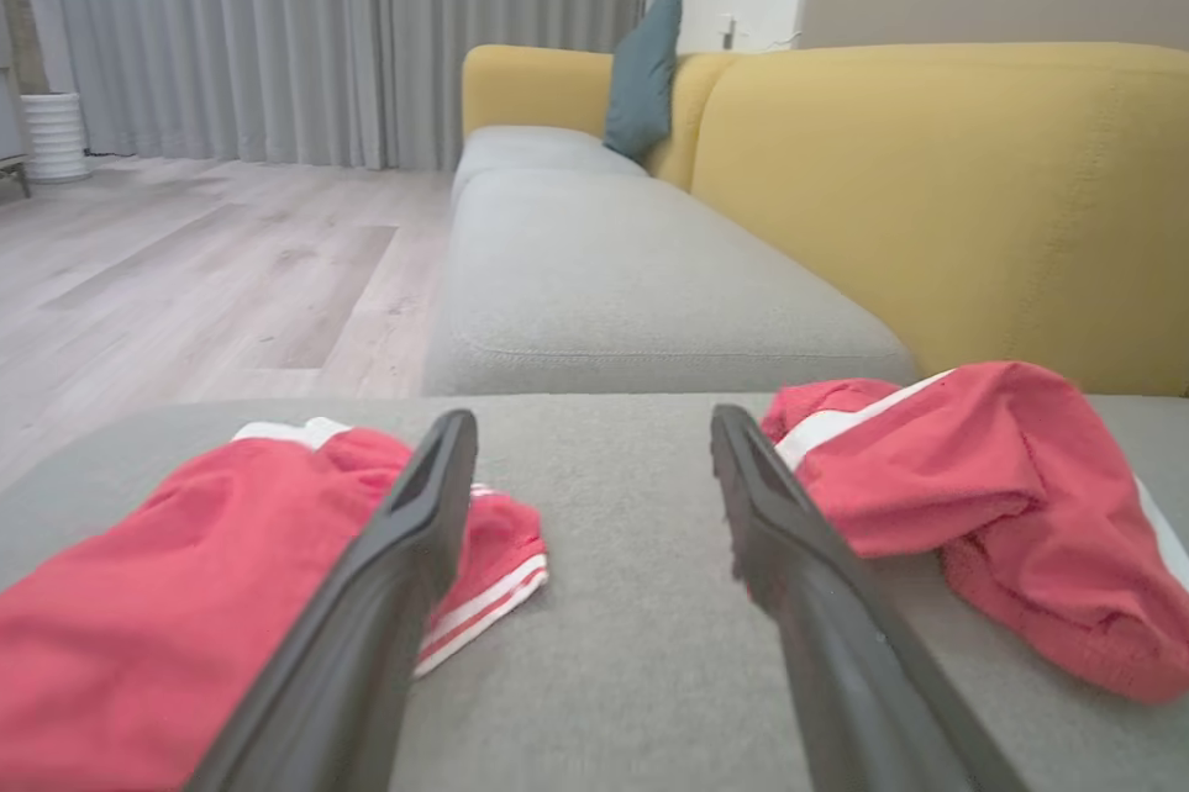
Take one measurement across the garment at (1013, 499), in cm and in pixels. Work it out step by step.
Physical size ≈ 11.0 cm
Edge pixels: (960, 595), (1076, 388)
Size in the image = √((1076 - 960)² + (595 - 388)²) = 237 px
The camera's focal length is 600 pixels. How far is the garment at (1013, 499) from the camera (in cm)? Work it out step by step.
Depth = focal length × physical size / size in the image = 600 × 11.0 / 237 = 27.8 cm
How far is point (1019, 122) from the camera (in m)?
0.623
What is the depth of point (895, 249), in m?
0.796
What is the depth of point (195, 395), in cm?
108.9
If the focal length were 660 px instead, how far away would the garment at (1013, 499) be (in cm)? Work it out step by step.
Depth = focal length × physical size / size in the image = 660 × 11.0 / 237 = 30.6 cm
